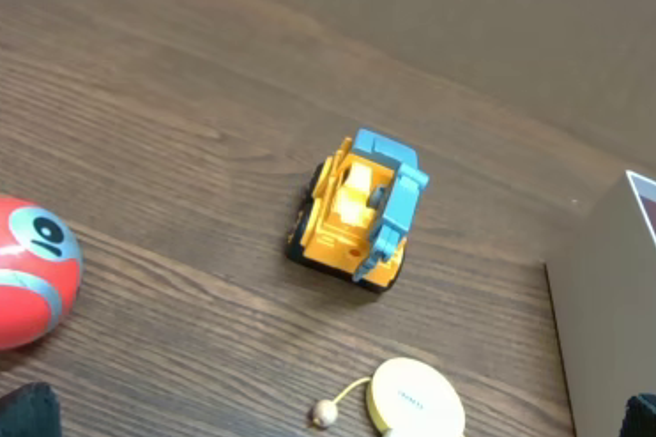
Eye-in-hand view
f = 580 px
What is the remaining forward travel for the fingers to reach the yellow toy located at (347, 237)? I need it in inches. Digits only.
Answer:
7.4
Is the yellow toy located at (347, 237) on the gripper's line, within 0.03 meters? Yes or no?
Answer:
No.
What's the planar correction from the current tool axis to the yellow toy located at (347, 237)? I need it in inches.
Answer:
right 0.1, down 2.8
